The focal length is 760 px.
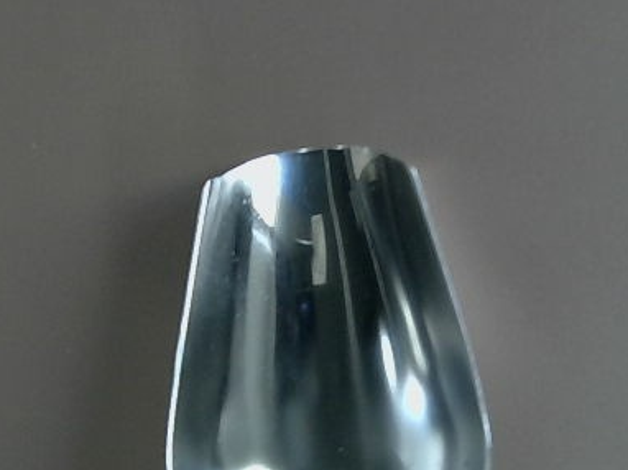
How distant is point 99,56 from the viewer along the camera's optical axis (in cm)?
29.5

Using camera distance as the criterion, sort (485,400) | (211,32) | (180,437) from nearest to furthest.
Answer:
(180,437)
(485,400)
(211,32)

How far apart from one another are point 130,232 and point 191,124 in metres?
0.05

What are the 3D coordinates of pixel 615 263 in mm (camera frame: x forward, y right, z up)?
(263, 105, -10)

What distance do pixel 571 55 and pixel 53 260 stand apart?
20.6cm

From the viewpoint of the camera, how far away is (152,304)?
290mm

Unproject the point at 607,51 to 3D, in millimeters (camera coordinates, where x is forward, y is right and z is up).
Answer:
(265, 101, 63)

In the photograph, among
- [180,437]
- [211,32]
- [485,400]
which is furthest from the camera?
[211,32]

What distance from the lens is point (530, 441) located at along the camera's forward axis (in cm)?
26.6

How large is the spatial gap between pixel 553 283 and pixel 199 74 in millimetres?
150

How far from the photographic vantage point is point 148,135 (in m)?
0.29

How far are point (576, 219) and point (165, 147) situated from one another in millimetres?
152

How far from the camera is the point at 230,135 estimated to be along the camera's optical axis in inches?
11.26

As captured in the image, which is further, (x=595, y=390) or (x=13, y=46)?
(x=13, y=46)

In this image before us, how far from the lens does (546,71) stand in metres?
0.27

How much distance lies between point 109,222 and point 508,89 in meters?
0.16

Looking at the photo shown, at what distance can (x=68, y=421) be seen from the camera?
29.5 cm

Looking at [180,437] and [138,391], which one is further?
[138,391]

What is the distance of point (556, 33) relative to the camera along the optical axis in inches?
10.54

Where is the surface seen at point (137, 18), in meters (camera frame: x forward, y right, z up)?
(0.293, -0.067, 0.082)

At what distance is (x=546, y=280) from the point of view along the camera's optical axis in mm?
267

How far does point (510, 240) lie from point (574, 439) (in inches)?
2.90

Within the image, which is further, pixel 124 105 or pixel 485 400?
pixel 124 105
